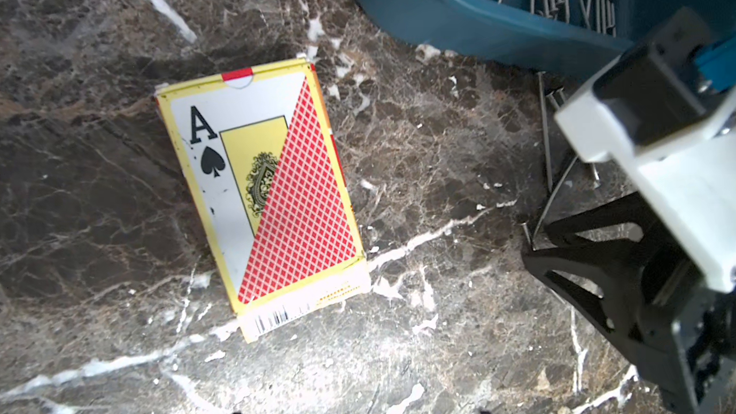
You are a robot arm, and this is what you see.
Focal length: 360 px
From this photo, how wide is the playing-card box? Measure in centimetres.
I'd say 6.4 centimeters.
